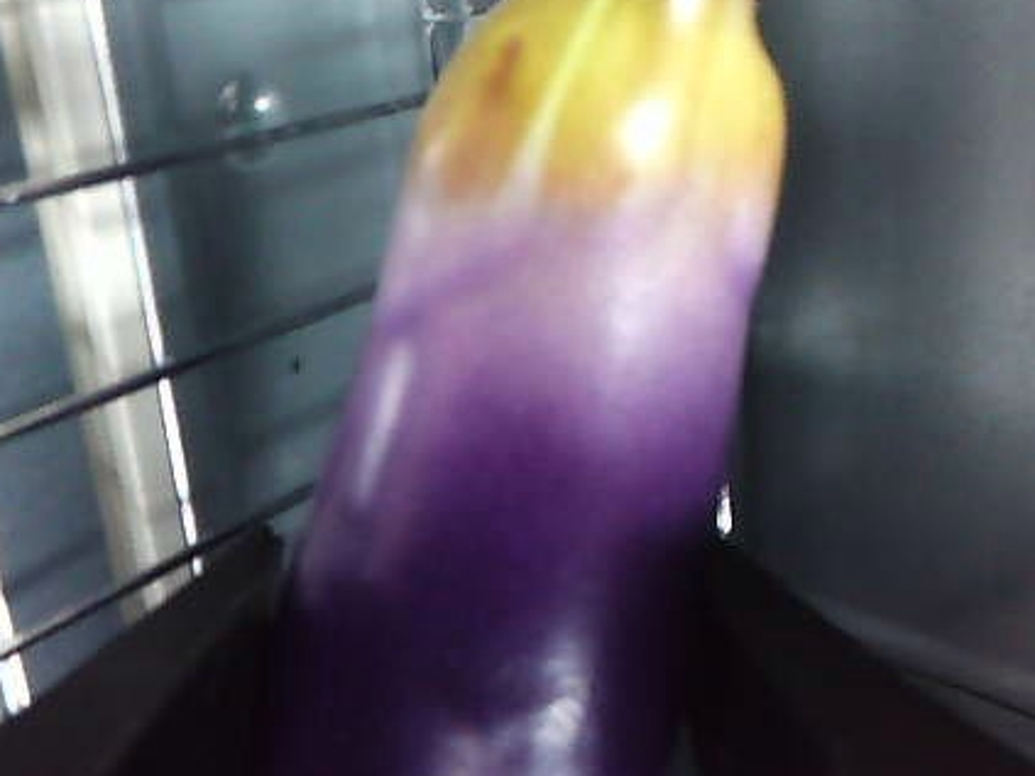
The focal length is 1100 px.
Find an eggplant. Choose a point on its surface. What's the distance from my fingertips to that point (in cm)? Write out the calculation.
Where the fingertips would meet: at (478, 557), depth: about 12.3 cm
Eggplant: at (475, 718), depth: about 9.8 cm
Ahead = object depth - fingertip depth = 9.8 - 12.3 = -2.5 cm
Right of the fingertips: about 0.0 cm
Down from the fingertips: about 0.8 cm
Total distance = sqrt(ahead^2 + right^2 + down^2) = sqrt((-2.5)^2 + 0.0^2 + 0.8^2) = 2.6 cm
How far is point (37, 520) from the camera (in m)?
0.192
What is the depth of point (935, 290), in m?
0.271
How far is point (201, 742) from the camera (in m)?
0.092
